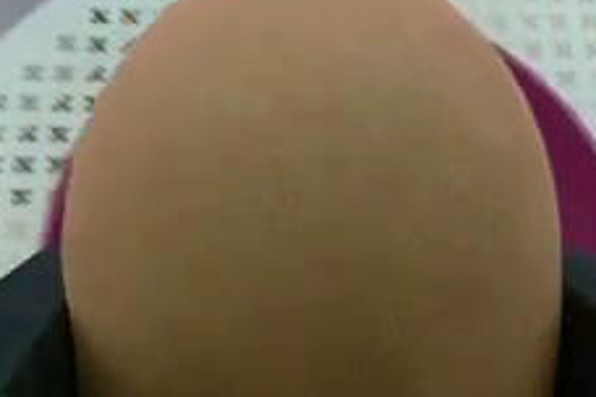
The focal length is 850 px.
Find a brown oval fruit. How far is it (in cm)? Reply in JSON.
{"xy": [314, 252], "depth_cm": 7.2}
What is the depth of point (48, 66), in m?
0.302
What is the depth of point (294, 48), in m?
0.077
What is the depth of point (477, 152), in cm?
7.6
